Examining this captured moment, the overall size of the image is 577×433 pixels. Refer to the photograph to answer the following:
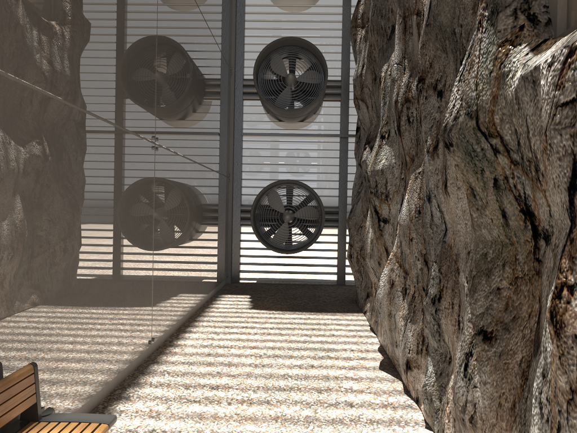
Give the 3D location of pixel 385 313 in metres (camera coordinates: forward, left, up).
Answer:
(5.60, -1.08, -1.09)

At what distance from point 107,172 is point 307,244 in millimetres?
6656

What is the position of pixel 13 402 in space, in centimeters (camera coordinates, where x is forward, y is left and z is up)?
(282, 155, -105)

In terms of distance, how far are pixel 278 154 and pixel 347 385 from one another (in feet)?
25.8

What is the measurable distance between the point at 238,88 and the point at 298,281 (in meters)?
4.86

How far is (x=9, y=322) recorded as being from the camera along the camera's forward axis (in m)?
3.02

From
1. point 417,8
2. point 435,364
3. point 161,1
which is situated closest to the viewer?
point 435,364

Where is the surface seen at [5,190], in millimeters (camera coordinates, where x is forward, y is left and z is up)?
(2955, 1675, 152)

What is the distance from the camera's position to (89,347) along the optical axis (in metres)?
4.18

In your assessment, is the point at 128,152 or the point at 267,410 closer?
the point at 267,410

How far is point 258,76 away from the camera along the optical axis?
36.3ft

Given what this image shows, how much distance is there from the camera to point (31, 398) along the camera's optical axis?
300 centimetres

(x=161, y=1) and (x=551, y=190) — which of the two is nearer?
(x=551, y=190)

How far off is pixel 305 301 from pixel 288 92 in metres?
4.69

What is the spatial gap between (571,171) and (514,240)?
108cm

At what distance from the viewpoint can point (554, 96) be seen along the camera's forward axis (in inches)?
72.4

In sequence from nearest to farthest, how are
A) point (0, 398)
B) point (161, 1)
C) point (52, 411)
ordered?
point (0, 398)
point (52, 411)
point (161, 1)

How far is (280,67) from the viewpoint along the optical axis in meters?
11.0

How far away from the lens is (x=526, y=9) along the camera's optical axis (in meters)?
2.51

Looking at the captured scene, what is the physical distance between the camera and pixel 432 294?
4.18 m

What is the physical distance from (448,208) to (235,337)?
13.1 ft

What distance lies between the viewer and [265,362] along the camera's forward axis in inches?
229
